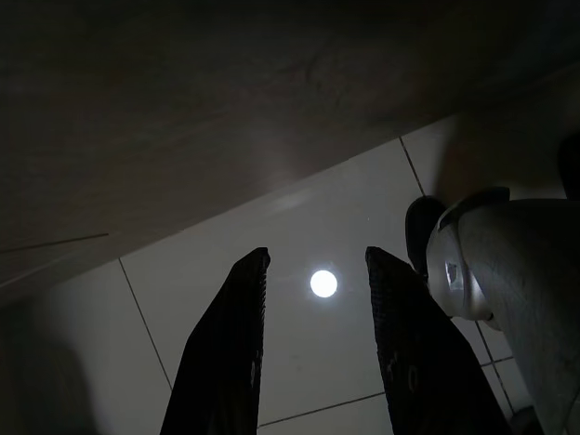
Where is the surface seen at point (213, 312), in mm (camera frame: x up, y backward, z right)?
(-21, -80, -17)

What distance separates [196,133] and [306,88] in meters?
0.06

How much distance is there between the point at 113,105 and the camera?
0.11m

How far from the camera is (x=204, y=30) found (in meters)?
0.09

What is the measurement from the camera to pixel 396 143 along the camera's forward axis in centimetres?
60.5

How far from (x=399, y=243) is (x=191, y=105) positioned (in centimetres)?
54.4

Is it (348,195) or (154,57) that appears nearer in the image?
(154,57)

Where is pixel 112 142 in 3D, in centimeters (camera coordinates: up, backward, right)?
(2.9, -14.3, -6.9)

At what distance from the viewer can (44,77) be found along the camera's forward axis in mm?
82

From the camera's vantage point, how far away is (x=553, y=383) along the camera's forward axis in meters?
0.13

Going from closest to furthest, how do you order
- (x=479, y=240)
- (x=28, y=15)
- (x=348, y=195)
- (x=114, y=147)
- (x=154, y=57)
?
(x=28, y=15), (x=154, y=57), (x=114, y=147), (x=479, y=240), (x=348, y=195)

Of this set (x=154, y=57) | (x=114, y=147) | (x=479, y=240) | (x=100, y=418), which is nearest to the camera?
(x=154, y=57)

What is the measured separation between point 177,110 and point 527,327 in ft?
0.55

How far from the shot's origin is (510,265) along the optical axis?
17.9 centimetres

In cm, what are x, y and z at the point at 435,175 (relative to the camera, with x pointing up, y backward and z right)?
(6.9, -60.0, 23.8)

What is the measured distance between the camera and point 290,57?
0.13 metres

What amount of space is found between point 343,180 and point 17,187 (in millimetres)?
520

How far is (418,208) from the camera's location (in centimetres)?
60.2

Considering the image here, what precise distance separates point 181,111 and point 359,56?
2.95 inches

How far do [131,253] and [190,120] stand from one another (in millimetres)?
653

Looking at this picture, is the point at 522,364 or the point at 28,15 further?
the point at 522,364

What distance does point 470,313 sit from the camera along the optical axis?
0.831ft

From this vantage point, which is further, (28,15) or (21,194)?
(21,194)
